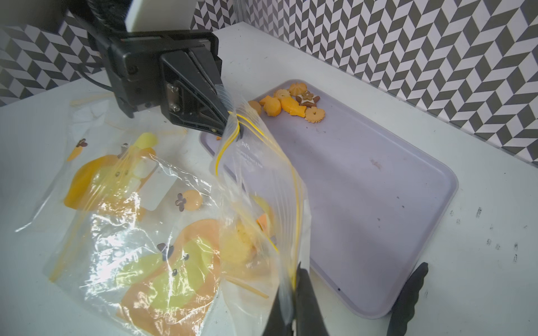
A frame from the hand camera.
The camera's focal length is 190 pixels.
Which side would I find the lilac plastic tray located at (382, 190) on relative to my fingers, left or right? right
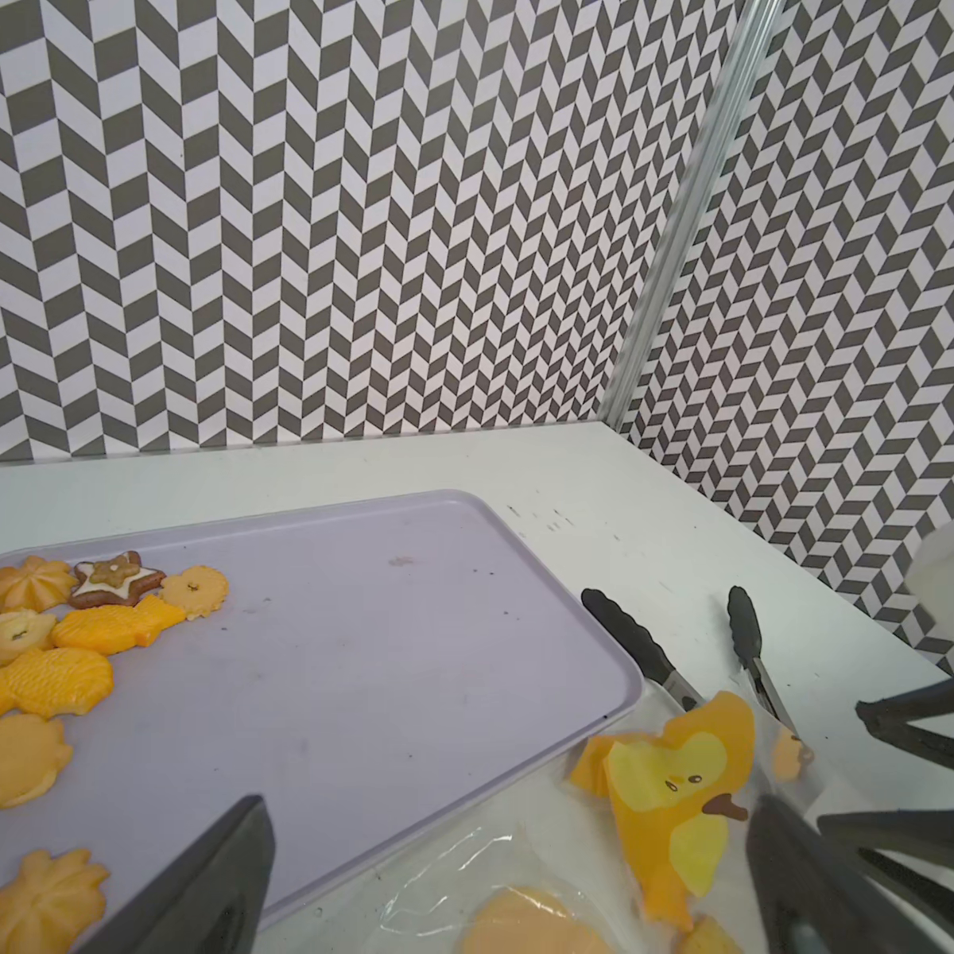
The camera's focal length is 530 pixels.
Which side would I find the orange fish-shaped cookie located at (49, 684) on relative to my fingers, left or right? left
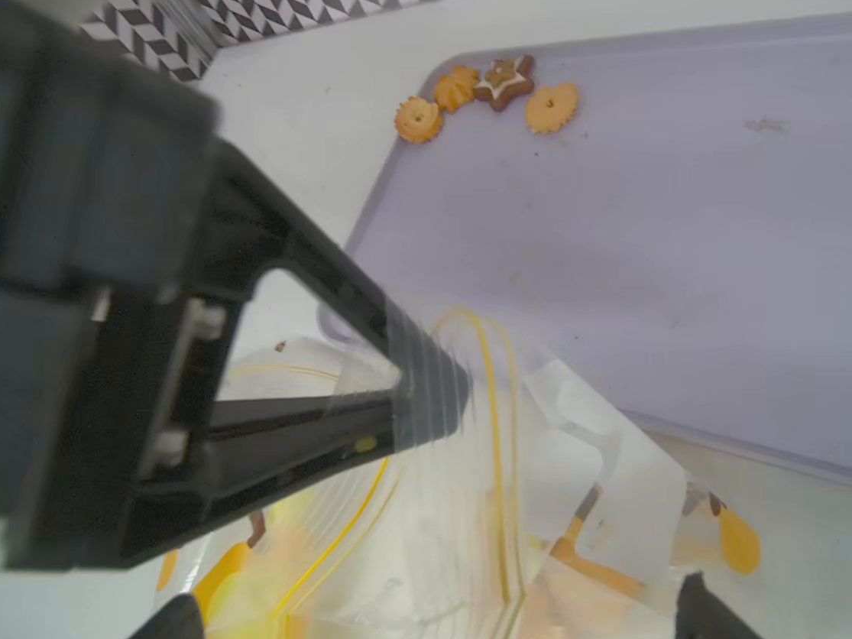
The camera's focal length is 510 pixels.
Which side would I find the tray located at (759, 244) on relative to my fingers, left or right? right
